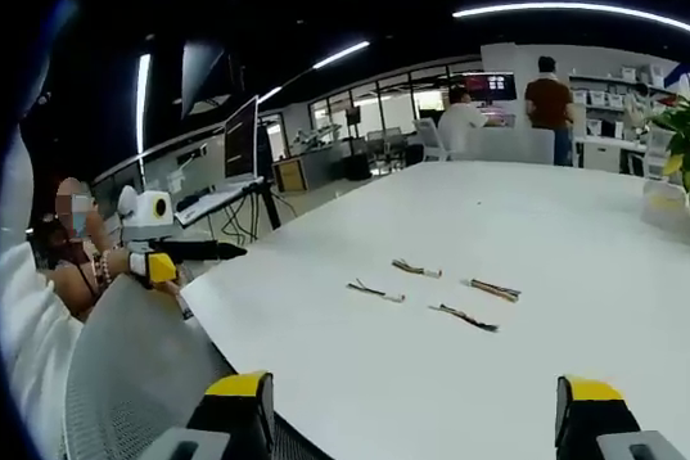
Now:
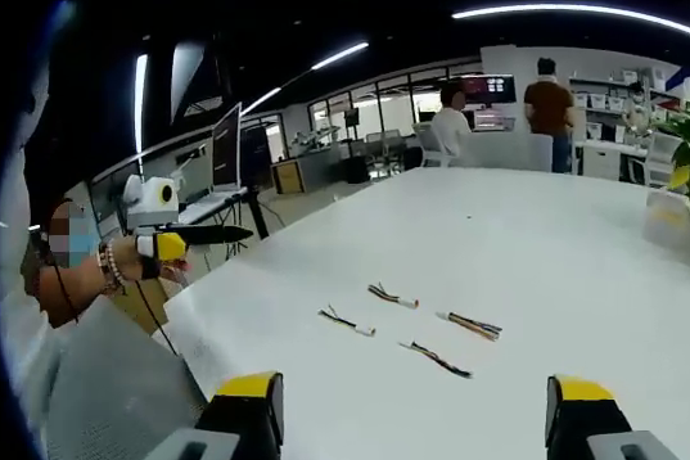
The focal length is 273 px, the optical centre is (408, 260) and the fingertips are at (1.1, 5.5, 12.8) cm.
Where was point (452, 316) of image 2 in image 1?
[474, 282]
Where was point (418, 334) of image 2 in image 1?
[445, 298]
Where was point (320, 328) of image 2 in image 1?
[350, 298]
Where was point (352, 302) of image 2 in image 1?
[378, 275]
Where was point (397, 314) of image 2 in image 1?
[423, 282]
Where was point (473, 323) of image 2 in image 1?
[494, 287]
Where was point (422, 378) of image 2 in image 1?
[450, 334]
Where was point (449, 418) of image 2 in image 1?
[481, 366]
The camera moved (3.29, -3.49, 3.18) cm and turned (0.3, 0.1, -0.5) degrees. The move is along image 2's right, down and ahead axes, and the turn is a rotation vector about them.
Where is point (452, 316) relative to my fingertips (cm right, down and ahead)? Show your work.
In image 1: (474, 282)
Lens distortion: small
Without the rotation = (474, 282) rotated by (-0.3, -0.1, 0.5) degrees = (473, 284)
Shift in y = 284 − 316 = -32 px
Pixels from centre = 284 − 260 = 24 px
Depth = (focal length × move down − pixels from centre × move ahead) ÷ shift = (273 × (-3.49) − 24 × 3.18) ÷ (-32) = (-952.77 − 76.32) ÷ (-32) = -1029.09 ÷ (-32) = 32.2 cm
Right of the camera ≈ 5.4 cm
Down from the camera ≈ 6.7 cm
Offset = (right, down, depth) − fingertips = (5.4, 6.7, 32.2) − (1.1, 5.5, 12.8) = (4.3, 1.2, 19.4) cm
Would the fingertips close on that exact spot? no
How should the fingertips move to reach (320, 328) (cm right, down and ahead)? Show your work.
In image 1: (350, 298)
Lens distortion: too large to triangulate
Depth ≈ 33.5 cm
Right of the camera ≈ -11.4 cm
Down from the camera ≈ 8.8 cm
Offset = (right, down, depth) − fingertips = (-11.4, 8.8, 33.5) − (1.1, 5.5, 12.8) = (-12.5, 3.3, 20.7) cm
Would the fingertips close on that exact spot? no
